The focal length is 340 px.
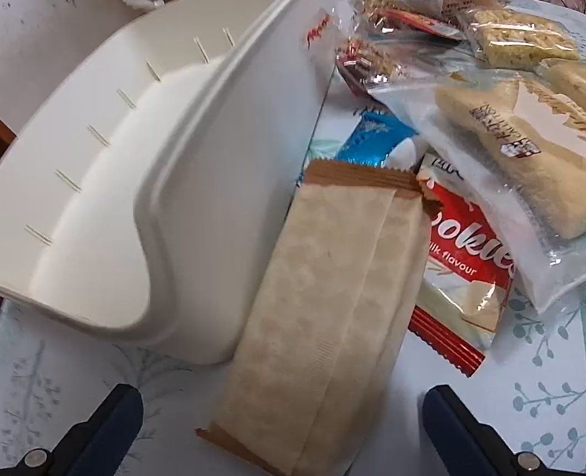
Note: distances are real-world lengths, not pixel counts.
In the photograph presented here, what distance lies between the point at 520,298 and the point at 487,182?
5.6 centimetres

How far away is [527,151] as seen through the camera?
0.124m

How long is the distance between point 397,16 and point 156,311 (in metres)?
0.272

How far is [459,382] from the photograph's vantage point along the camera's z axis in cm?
12.0

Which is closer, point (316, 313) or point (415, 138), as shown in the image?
point (316, 313)

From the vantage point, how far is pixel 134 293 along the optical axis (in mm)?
183

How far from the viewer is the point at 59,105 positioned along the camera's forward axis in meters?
0.248

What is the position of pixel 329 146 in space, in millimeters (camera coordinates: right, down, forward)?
(23, -58, 206)

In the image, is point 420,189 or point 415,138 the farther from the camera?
point 415,138

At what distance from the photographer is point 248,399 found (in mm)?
112

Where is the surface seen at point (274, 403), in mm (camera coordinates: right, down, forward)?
(-6, 58, 109)

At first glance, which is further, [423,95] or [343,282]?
[423,95]

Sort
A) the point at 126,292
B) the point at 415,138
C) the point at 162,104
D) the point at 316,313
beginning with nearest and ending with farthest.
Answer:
the point at 316,313
the point at 415,138
the point at 126,292
the point at 162,104

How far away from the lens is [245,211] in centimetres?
12.6

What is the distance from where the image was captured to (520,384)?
0.360 ft

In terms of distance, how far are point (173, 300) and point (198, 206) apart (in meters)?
0.028

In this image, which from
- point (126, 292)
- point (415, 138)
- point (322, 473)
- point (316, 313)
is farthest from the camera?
point (126, 292)

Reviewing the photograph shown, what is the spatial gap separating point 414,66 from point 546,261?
209mm

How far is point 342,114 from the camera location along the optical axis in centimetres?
22.0

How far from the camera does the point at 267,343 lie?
0.122 meters

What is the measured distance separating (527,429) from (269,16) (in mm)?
207

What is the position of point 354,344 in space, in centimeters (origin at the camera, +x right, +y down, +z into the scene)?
(2.2, 3.7, 11.4)

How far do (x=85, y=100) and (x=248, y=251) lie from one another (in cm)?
28.1
